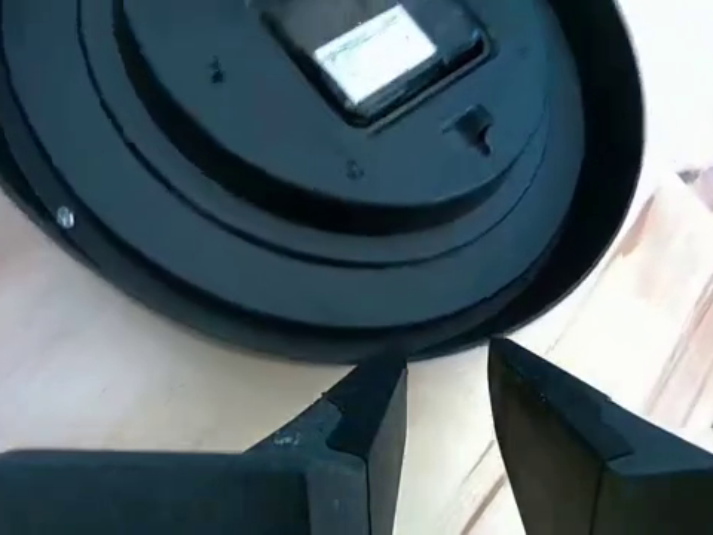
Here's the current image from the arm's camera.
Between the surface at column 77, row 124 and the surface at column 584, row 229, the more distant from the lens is the surface at column 584, row 229.
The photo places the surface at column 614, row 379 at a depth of 0.186 meters.
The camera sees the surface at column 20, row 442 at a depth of 0.128 meters.
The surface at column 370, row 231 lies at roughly 0.134 meters from the camera.
